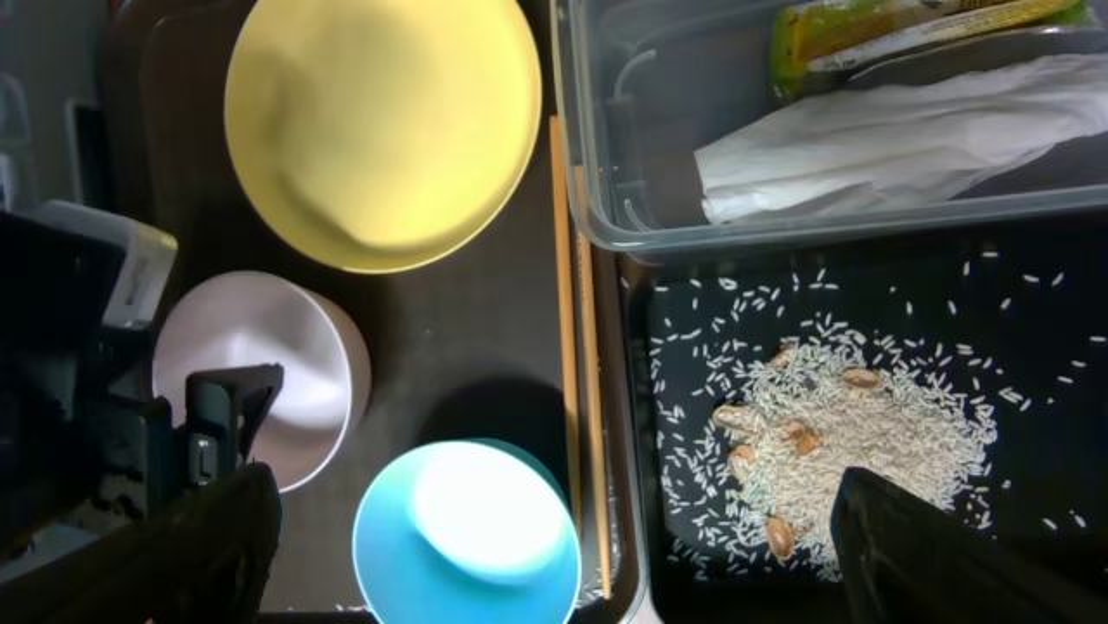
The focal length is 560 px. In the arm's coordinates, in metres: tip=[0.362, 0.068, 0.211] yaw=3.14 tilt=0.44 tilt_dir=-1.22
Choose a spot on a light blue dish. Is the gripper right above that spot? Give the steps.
Light blue dish: at (468, 548)
Going straight down, the gripper lands at: (613, 369)
Gap right in the picture ≈ -0.084 m
Gap up in the picture ≈ -0.109 m
Picture right, in the arm's axes = (cos(yaw), sin(yaw)) = (cos(3.14), sin(3.14)) = (-1.000, 0.002)
Picture up, in the arm's axes = (-sin(yaw), cos(yaw)) = (-0.002, -1.000)
Move = gap right · picture right + gap up · picture up = -0.084 · (-1.000, 0.002) + (-0.109) · (-0.002, -1.000) = (0.084, 0.109) m
New position = tip + move = (0.362, 0.068) + (0.084, 0.109) = (0.446, 0.177) m
Distance to move = √(0.084² + 0.109²) = 0.138 m
Lined up (within 0.02 m)? 0.138 ≥ 0.02, so no
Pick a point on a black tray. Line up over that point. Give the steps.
Black tray: at (1048, 453)
Going straight down, the gripper lands at: (613, 369)
Gap right in the picture ≈ 0.214 m
Gap up in the picture ≈ -0.038 m
Picture right, in the arm's axes = (cos(yaw), sin(yaw)) = (cos(3.14), sin(3.14)) = (-1.000, 0.002)
Picture up, in the arm's axes = (-sin(yaw), cos(yaw)) = (-0.002, -1.000)
Move = gap right · picture right + gap up · picture up = 0.214 · (-1.000, 0.002) + (-0.038) · (-0.002, -1.000) = (-0.214, 0.038) m
New position = tip + move = (0.362, 0.068) + (-0.214, 0.038) = (0.148, 0.106) m
Distance to move = √((-0.214)² + 0.038²) = 0.217 m
Lined up before the move (within 0.02 m)? 0.217 ≥ 0.02, so no
